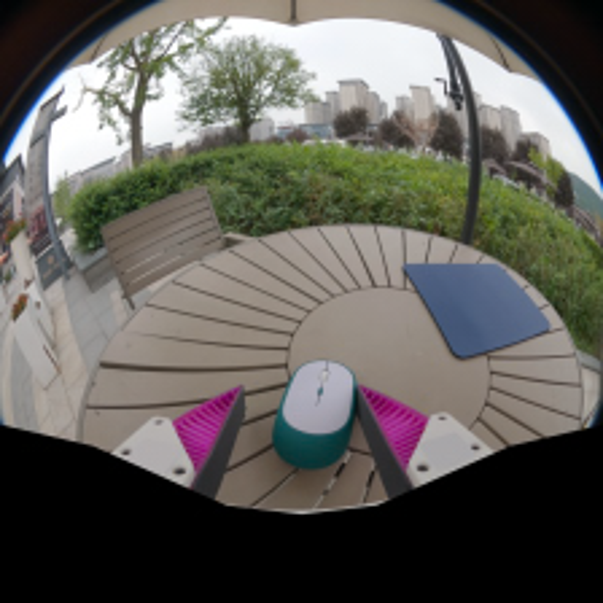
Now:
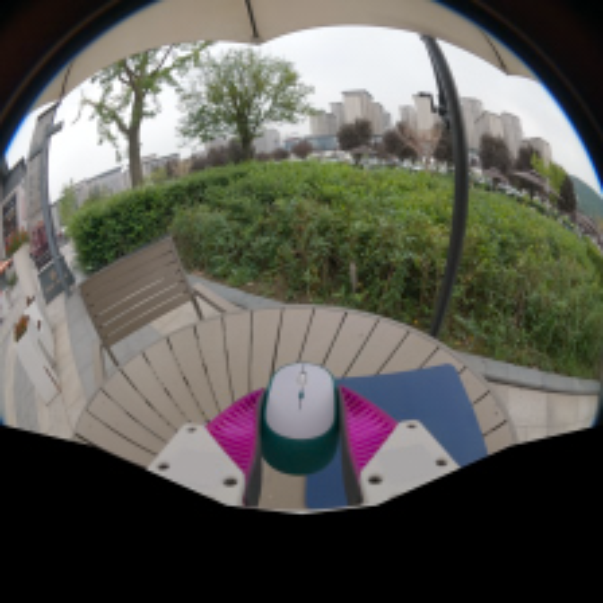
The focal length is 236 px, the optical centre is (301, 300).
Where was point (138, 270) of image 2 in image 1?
[169, 215]
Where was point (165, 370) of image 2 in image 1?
[240, 270]
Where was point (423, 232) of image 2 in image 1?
[434, 202]
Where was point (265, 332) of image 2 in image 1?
[340, 239]
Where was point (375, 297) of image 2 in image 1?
hidden
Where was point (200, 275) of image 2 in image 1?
hidden
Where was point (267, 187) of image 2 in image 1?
[276, 163]
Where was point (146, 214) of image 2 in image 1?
[151, 190]
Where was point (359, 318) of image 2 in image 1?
[416, 235]
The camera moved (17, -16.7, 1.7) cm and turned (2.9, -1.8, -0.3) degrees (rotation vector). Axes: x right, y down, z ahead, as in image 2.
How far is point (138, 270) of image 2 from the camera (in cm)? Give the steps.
Match in image 1: (169, 215)
Lens distortion: too large to triangulate
Depth by eye ≈ 76.6 cm
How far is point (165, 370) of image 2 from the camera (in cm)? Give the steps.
Match in image 1: (240, 270)
Lens distortion: too large to triangulate
Depth by eye ≈ 38.8 cm
